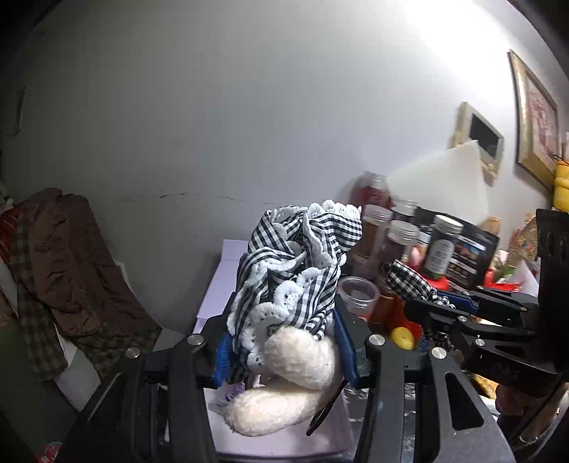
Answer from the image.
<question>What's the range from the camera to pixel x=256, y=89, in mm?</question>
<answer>433 mm</answer>
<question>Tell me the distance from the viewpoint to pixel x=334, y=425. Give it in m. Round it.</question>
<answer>0.22 m</answer>
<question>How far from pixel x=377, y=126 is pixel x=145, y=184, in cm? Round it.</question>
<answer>66 cm</answer>
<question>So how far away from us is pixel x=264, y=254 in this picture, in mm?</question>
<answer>92 mm</answer>
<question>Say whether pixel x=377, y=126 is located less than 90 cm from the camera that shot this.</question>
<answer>Yep</answer>
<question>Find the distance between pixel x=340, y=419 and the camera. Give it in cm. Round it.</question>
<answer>21 cm</answer>
